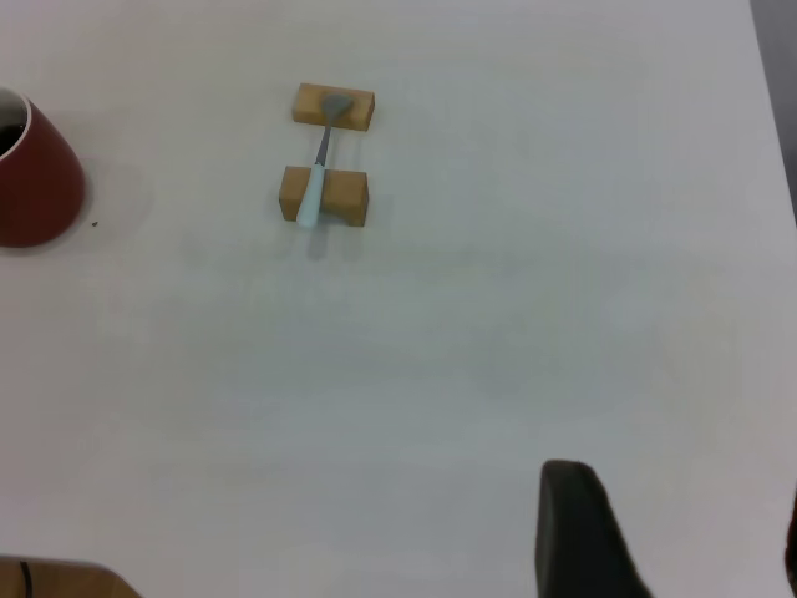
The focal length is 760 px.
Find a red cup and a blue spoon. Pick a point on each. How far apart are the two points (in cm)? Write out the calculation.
Red cup: pixel (31, 175), depth ~ 51.8 cm
Blue spoon: pixel (314, 181), depth ~ 54.5 cm
Gap in the image plane ~ 18.8 cm
Depth gap = 54.5 - 51.8 = 2.7 cm
Straight-line distance = sqrt(gap in the image plane**2 + depth gap**2) = sqrt(18.8**2 + 2.7**2) = 19.0 cm
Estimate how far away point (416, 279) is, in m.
0.538
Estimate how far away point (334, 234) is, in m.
0.557
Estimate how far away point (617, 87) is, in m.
0.618
